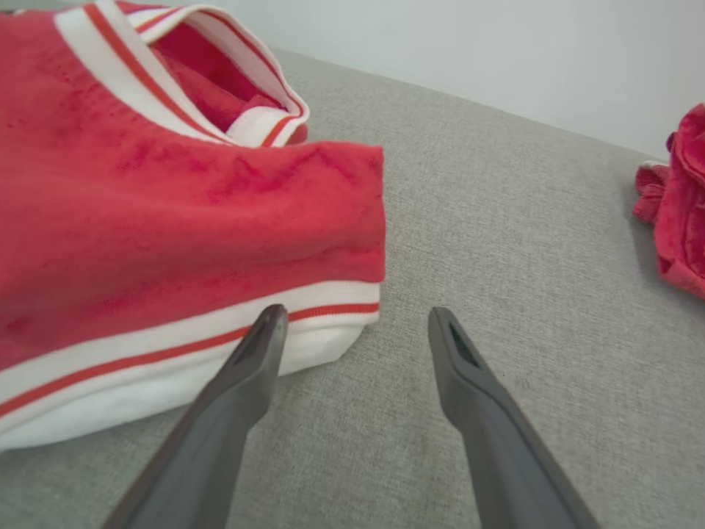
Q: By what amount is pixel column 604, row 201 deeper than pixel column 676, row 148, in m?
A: 0.040 meters
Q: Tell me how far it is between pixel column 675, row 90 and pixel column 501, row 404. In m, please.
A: 0.574 meters
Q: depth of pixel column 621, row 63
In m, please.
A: 0.431 meters
